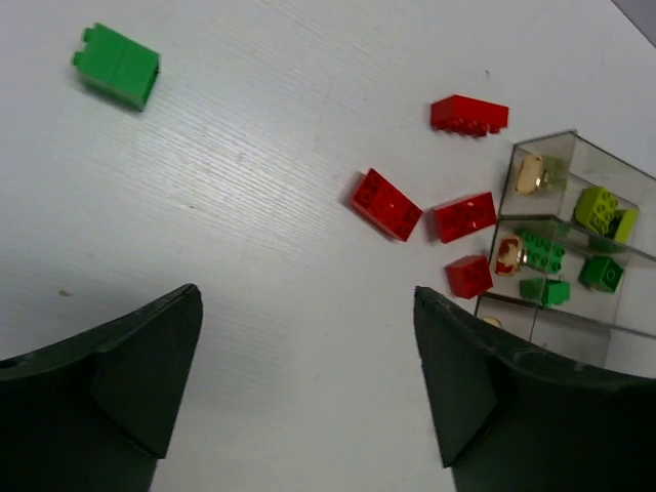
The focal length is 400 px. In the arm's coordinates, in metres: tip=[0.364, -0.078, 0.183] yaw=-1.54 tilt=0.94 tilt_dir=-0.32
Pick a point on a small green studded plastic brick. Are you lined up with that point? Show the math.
Small green studded plastic brick: at (115, 66)
Going straight down, the gripper lands at: (219, 268)
Gap right in the image ≈ -0.069 m
Gap up in the image ≈ 0.126 m
Image right, in the arm's axes = (cos(yaw), sin(yaw)) = (cos(-1.54), sin(-1.54)) = (0.031, -1.000)
Image up, in the arm's axes = (-sin(yaw), cos(yaw)) = (1.000, 0.031)
Move = gap right × image right + gap up × image up = -0.069 × (0.031, -1.000) + 0.126 × (1.000, 0.031) = (0.124, 0.073) m
New position = tip + move = (0.364, -0.078) + (0.124, 0.073) = (0.488, -0.005) m
Length of the move = √(0.124² + 0.073²) = 0.144 m
Lined up (within 0.02 m)? 0.144 ≥ 0.02, so no
